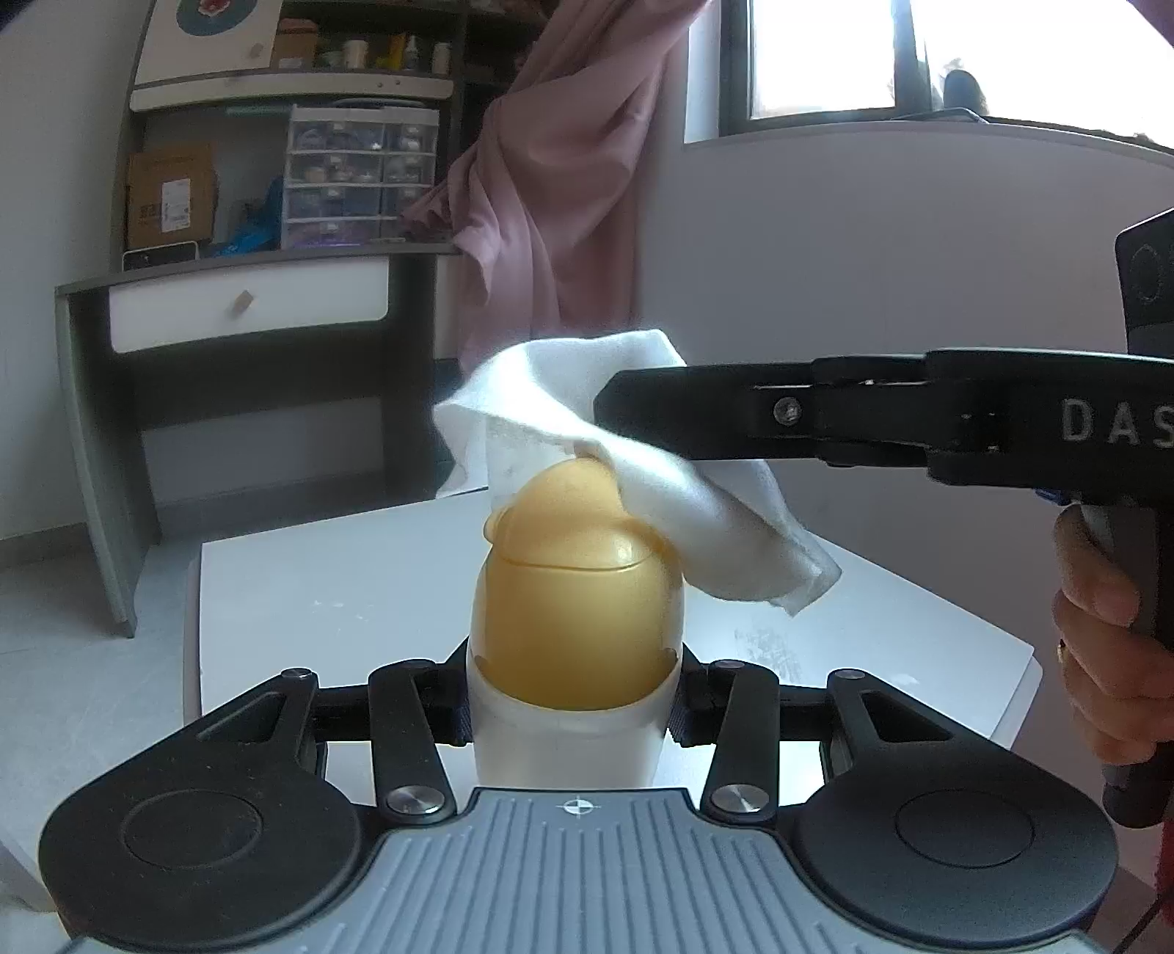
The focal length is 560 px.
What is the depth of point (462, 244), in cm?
95.4
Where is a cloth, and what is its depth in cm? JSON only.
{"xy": [519, 415], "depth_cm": 11.2}
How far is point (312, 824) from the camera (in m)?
0.05
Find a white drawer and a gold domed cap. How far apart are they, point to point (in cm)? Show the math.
White drawer: pixel (218, 303), depth ≈ 77.0 cm
Gold domed cap: pixel (569, 521), depth ≈ 10.1 cm
Gap across the image ≈ 74.2 cm
Depth gap = 77.0 - 10.1 = 66.9 cm
Straight-line distance = sqrt(gap across the image^2 + depth gap^2) = sqrt(74.2^2 + 66.9^2) = 99.9 cm
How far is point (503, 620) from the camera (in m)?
0.10
